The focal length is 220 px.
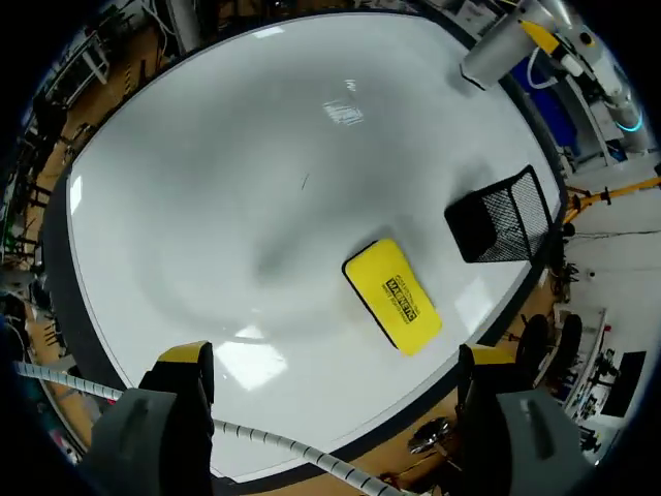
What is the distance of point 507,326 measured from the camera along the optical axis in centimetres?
24.1

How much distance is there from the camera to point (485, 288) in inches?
9.13

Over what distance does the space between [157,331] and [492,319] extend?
411 mm

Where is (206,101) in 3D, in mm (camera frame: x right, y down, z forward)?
(-159, -185, 183)

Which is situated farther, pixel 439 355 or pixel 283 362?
pixel 439 355

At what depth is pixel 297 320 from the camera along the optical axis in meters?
0.191

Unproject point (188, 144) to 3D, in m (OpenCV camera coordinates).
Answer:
(-0.164, -0.121, 0.179)

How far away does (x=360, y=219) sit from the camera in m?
0.206

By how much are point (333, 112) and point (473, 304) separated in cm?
28.3

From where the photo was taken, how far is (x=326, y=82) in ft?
0.685

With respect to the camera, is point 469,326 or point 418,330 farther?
point 469,326

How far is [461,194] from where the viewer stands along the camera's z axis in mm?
230

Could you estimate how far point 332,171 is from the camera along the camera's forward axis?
20.4 centimetres

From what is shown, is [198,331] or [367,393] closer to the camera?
[198,331]

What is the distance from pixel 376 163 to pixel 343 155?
0.036 m

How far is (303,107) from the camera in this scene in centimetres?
20.2

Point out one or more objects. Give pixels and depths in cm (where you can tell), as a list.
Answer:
- eraser (394, 297): 18.0 cm
- mesh holder (501, 217)

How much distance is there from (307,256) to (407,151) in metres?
0.162
